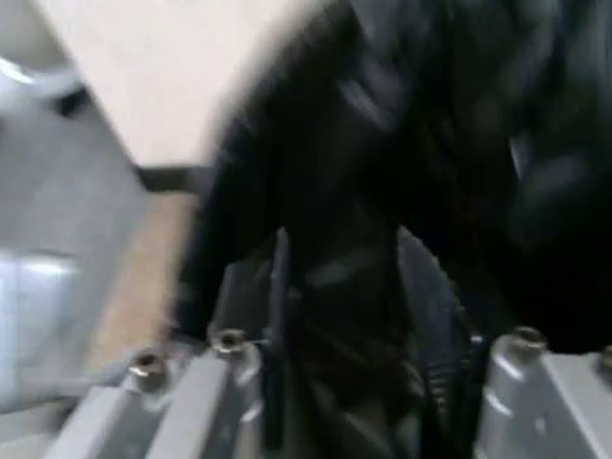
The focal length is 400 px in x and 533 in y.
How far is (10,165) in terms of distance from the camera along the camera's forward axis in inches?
39.48

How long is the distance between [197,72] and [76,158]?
49.8 centimetres

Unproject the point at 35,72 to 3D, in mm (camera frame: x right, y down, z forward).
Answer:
(-675, -293, 989)

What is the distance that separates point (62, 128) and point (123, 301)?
51.4cm

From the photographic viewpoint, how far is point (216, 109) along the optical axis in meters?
0.67

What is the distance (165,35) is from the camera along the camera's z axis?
595 mm

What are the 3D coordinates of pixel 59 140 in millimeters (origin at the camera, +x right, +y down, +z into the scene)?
(-622, -168, 999)

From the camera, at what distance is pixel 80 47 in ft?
2.10

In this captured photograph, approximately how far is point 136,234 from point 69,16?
30.8 cm

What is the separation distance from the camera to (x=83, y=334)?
706 mm

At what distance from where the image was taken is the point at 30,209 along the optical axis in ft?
2.97

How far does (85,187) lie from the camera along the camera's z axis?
2.923 ft

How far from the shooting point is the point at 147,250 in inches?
29.81

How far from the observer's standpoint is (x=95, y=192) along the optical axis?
0.88 m

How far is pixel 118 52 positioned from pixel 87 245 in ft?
1.08

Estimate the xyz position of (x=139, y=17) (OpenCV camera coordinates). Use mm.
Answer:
(-243, -229, 583)
